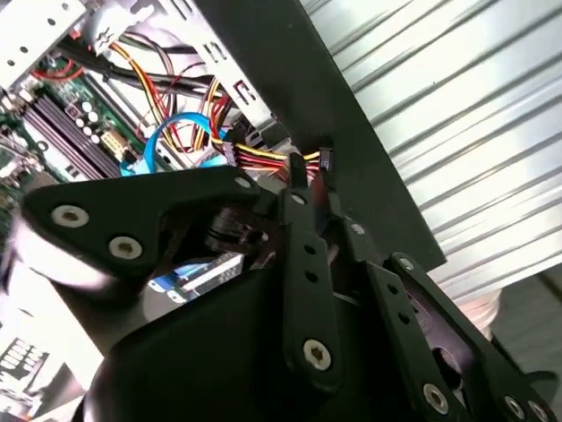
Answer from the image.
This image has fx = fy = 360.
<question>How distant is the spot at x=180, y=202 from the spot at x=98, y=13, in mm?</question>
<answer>227 millimetres</answer>
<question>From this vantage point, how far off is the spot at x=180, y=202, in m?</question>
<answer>0.091 metres</answer>
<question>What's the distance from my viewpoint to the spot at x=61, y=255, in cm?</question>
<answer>6.5 centimetres</answer>
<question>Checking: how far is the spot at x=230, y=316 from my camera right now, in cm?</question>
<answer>7.3 centimetres</answer>
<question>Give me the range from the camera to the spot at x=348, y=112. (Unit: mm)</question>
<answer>167 millimetres</answer>
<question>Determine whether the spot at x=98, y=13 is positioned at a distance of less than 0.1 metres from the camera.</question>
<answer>no</answer>
